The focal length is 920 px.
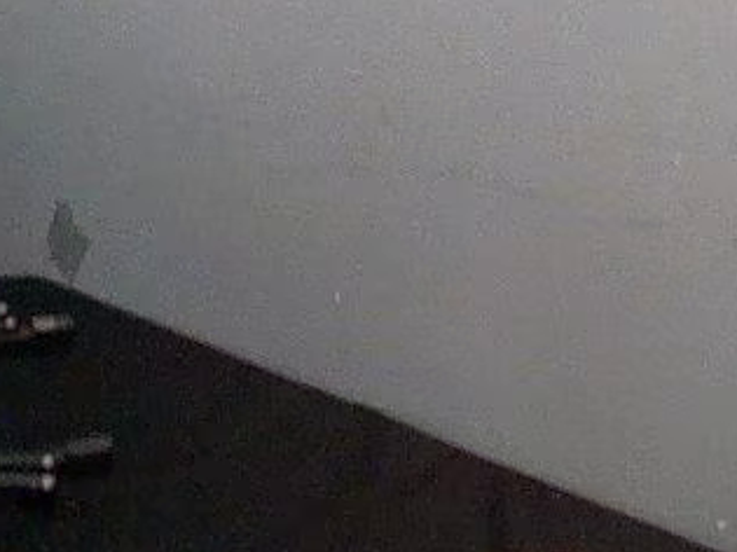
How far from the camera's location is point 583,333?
519mm

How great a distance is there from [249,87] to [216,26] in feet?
0.153

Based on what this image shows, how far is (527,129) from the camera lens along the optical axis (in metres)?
0.507

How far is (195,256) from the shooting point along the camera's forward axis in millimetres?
751

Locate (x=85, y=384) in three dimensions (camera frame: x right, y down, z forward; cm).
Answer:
(-20.7, 8.1, 70.1)

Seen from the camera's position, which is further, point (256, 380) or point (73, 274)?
point (73, 274)

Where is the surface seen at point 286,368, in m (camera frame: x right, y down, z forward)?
(-0.061, 0.071, 0.714)

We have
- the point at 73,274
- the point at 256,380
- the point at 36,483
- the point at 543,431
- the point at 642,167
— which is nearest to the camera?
the point at 36,483

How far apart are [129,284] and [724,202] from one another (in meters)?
0.545

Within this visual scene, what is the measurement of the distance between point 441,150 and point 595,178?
10.4 centimetres

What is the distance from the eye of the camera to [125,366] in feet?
2.387

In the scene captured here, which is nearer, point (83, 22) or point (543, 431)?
point (543, 431)

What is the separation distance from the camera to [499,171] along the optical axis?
1.731ft

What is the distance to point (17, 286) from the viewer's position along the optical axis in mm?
898

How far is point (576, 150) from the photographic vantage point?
48.9 centimetres

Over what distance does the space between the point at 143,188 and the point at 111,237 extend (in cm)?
7.7

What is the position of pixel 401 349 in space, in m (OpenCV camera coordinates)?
(0.023, 0.050, 0.624)

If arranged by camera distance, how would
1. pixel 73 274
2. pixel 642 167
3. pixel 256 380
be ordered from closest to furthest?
pixel 642 167, pixel 256 380, pixel 73 274

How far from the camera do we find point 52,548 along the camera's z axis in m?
0.511

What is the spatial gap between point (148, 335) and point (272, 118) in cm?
23.6

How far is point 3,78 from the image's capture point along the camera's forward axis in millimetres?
862

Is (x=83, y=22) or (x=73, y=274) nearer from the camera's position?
(x=83, y=22)

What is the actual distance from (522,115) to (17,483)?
310 mm
